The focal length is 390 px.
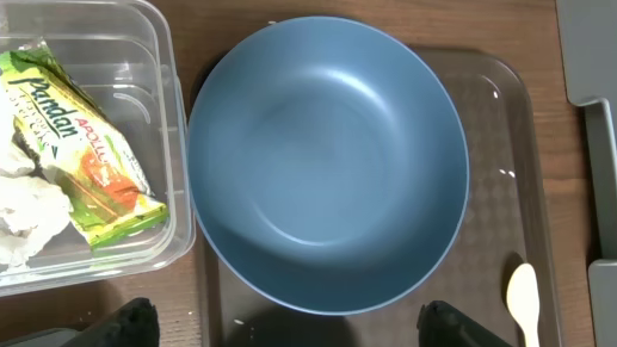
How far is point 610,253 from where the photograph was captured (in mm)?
367

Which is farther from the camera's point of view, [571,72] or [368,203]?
[571,72]

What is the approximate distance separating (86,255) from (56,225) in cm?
3.6

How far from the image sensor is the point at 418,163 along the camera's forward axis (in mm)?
317

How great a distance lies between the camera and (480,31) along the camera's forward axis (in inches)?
14.83

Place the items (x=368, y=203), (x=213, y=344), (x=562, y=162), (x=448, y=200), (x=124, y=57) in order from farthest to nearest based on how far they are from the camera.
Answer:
(x=562, y=162) > (x=368, y=203) > (x=448, y=200) > (x=213, y=344) > (x=124, y=57)

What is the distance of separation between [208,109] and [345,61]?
11.7 cm

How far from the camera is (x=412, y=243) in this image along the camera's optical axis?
0.29 meters

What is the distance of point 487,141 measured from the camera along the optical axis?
360 millimetres

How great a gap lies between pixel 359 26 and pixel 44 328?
0.30m

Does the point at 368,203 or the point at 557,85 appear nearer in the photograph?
the point at 368,203

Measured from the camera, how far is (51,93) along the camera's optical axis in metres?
0.22

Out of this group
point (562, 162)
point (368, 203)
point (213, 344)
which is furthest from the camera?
point (562, 162)

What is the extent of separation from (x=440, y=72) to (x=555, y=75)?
5.22 inches

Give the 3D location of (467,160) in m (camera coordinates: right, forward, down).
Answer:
(0.115, 0.288, -0.009)

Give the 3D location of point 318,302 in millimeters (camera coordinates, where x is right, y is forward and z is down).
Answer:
(6, 252, 84)

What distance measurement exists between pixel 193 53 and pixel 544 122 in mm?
331

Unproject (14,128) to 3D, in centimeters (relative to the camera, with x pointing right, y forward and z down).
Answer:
(-17.4, 21.9, -2.7)

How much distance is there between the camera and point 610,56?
36.6 cm

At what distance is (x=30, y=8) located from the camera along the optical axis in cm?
17.8

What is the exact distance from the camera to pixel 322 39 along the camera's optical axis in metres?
0.29

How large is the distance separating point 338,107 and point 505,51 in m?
0.19

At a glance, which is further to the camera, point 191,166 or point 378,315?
point 378,315
